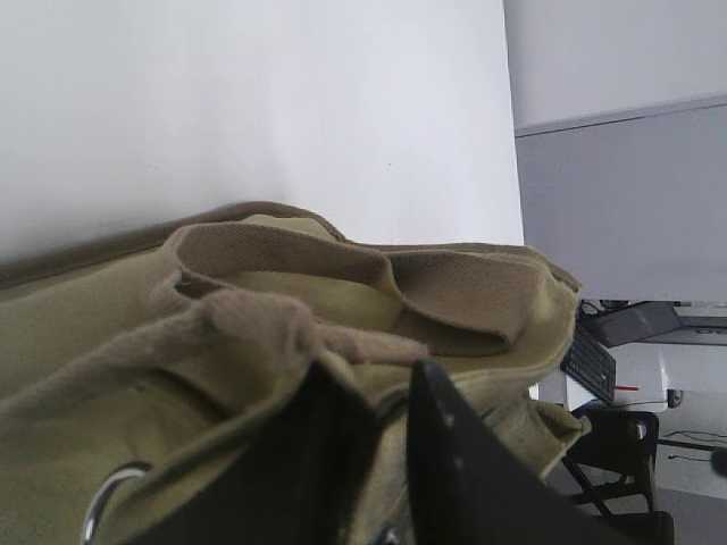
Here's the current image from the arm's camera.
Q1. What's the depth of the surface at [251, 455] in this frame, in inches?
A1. Close to 3.2in.

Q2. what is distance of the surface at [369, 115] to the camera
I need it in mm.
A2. Roughly 342mm.

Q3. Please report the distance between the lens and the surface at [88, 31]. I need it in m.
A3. The depth is 0.194m.

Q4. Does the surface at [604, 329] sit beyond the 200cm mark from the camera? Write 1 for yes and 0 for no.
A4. 0

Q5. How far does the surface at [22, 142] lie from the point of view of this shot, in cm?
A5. Estimated at 17.8cm.

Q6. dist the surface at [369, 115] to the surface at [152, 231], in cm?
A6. Roughly 17.4cm in a straight line.

